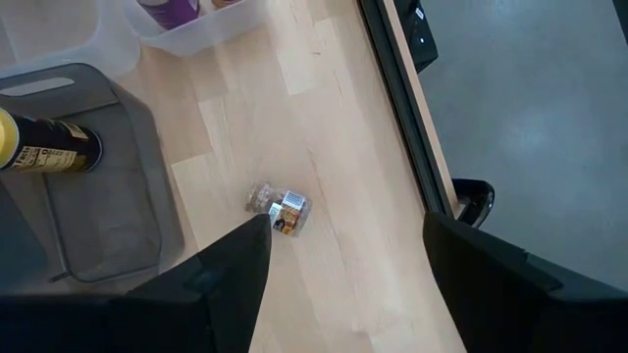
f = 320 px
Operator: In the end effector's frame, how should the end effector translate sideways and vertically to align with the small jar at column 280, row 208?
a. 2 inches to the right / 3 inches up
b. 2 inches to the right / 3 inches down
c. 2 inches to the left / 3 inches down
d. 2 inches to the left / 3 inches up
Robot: c
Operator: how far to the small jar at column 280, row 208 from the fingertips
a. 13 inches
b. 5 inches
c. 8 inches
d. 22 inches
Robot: c
